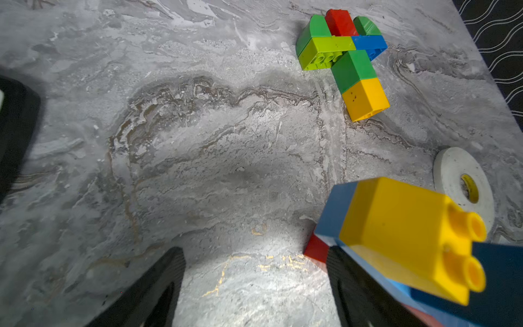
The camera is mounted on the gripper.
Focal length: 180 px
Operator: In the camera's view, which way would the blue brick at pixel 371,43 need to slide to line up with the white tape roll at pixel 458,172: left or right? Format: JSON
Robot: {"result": "right"}
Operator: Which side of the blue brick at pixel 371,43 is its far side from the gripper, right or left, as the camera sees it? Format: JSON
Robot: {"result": "right"}
